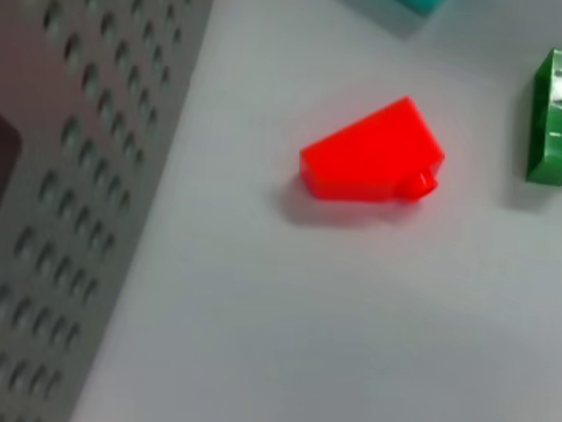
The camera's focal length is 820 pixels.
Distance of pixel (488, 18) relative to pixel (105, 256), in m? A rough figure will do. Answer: ~0.13 m
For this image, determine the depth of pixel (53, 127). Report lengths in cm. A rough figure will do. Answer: ~13 cm
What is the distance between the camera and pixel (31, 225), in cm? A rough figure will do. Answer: ~13 cm
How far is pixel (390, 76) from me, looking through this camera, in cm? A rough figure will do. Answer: ~22 cm
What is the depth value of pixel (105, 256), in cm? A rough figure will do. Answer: ~18 cm
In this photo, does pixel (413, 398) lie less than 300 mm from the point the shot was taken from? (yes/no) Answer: yes
